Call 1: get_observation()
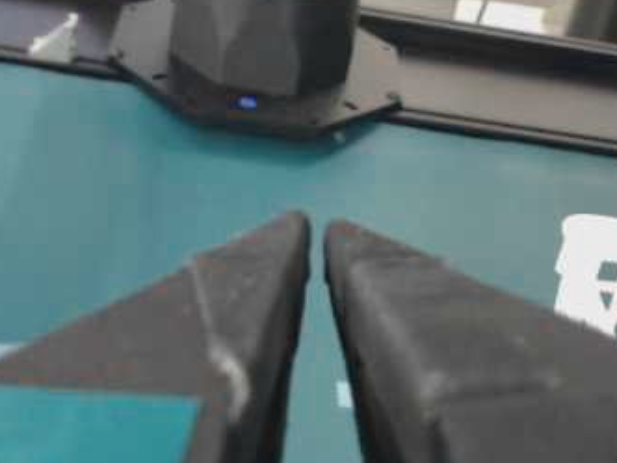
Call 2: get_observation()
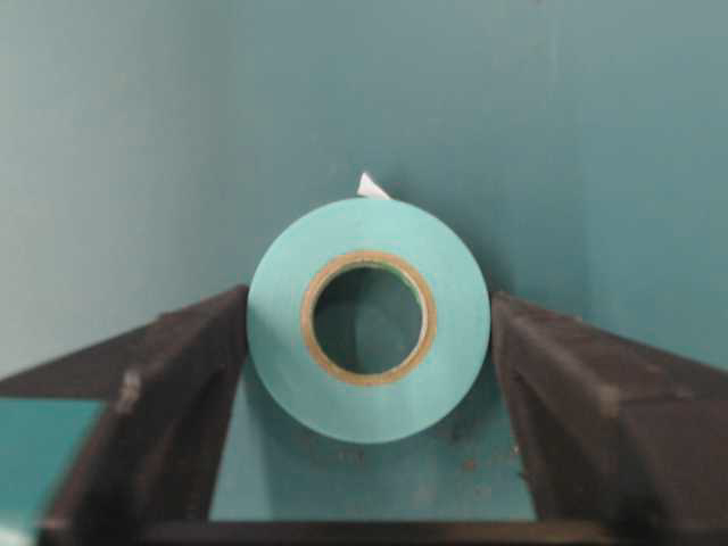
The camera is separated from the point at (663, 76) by 7 inches.
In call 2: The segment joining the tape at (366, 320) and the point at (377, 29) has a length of 3 inches.
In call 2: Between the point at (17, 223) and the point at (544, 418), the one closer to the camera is the point at (544, 418).
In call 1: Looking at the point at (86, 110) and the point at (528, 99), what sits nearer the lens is the point at (86, 110).
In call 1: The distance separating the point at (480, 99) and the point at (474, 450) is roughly 33 inches.
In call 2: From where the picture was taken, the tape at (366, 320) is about 7 inches away.
